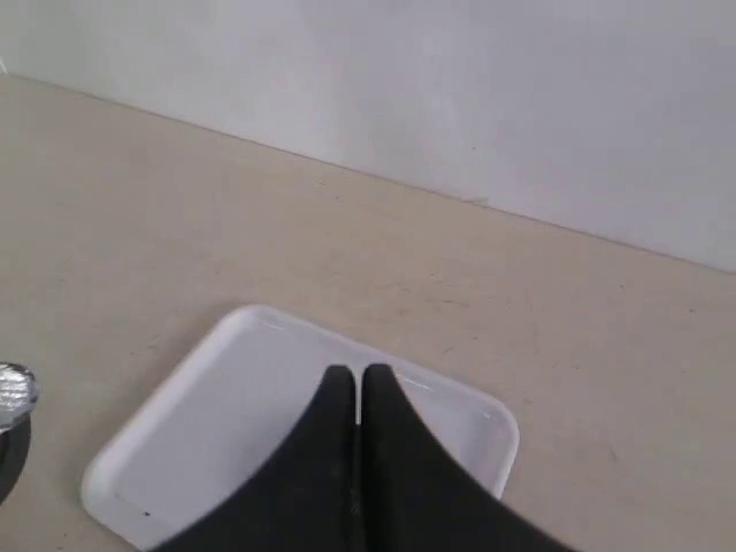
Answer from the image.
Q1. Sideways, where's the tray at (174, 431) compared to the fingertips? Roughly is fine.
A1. Estimate: 14 cm left.

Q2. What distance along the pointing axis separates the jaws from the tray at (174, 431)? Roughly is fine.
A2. The tray at (174, 431): 26 cm.

